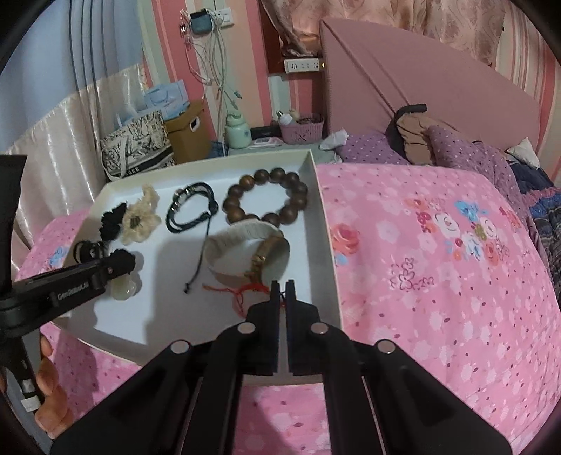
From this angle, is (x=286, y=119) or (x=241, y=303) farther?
(x=286, y=119)

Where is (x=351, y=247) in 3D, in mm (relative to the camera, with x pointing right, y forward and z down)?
(64, 190, 17)

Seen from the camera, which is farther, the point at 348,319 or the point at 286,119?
the point at 286,119

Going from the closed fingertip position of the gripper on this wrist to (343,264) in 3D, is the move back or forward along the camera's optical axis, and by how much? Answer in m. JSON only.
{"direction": "forward", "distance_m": 0.054}

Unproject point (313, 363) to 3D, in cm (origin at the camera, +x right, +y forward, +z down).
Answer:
(1.2, 6.6, 4.8)

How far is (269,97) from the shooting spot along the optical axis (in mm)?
834

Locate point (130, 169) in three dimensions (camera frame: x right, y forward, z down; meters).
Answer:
(-0.490, 0.558, -0.195)

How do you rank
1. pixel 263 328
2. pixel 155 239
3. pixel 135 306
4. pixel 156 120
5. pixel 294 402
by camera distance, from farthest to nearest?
1. pixel 156 120
2. pixel 155 239
3. pixel 135 306
4. pixel 294 402
5. pixel 263 328

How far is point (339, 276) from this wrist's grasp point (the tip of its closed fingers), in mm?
68

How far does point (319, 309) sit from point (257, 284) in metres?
0.05

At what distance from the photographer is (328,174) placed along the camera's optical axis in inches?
10.20

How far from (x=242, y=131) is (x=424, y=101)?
84.9 cm

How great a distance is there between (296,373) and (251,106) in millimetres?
1012

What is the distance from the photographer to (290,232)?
212 mm

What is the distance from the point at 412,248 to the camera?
0.17 meters

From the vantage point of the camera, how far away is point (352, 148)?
73.9 cm

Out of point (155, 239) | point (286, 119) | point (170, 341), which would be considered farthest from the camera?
point (286, 119)

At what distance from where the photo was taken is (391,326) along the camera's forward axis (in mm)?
139

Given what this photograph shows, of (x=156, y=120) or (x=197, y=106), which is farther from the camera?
(x=197, y=106)

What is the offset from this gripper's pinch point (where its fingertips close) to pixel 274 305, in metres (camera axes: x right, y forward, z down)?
(-0.004, -0.033, -0.001)

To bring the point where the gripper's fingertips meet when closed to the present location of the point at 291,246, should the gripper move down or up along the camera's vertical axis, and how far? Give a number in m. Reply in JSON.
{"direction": "up", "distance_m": 0.021}

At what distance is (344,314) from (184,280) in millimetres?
147

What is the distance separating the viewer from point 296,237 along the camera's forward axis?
0.21 metres

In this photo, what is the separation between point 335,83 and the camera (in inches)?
26.48

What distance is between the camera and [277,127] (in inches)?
36.30

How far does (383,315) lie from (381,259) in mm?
50
